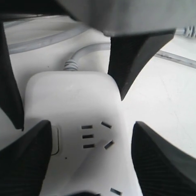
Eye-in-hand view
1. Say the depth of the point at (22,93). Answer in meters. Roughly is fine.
Roughly 0.16 m from the viewpoint.
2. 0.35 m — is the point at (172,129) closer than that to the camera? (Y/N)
Y
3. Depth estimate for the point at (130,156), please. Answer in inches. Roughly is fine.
The point at (130,156) sits about 5 in away.
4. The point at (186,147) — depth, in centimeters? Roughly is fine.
18 cm.
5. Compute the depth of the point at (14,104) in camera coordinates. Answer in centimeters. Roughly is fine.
The point at (14,104) sits about 12 cm away.
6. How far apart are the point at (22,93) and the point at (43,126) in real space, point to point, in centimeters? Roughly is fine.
My estimate is 7 cm.
